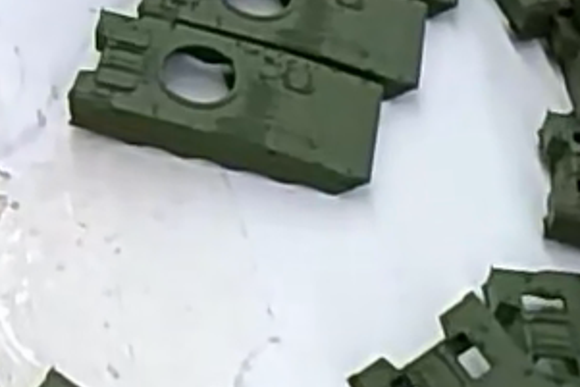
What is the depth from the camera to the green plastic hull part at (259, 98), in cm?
40.3
